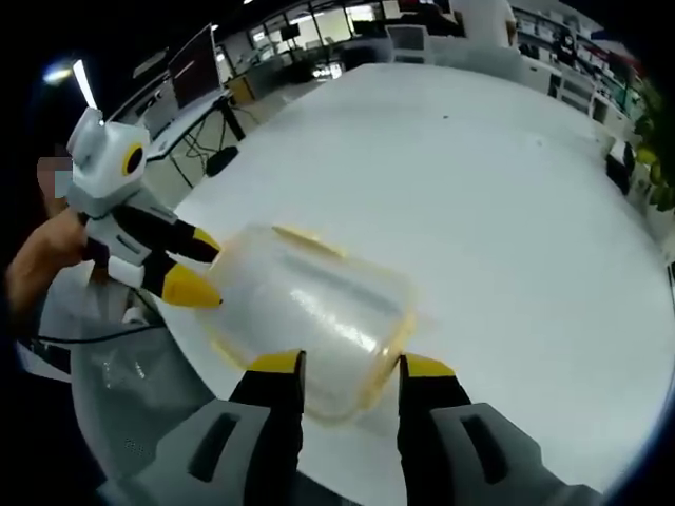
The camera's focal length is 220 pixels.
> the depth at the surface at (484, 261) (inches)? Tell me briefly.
About 7.8 inches from the camera.
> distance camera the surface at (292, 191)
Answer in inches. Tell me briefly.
Maybe 12.7 inches.
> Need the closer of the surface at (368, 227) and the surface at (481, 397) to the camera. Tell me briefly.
Closer: the surface at (481, 397)
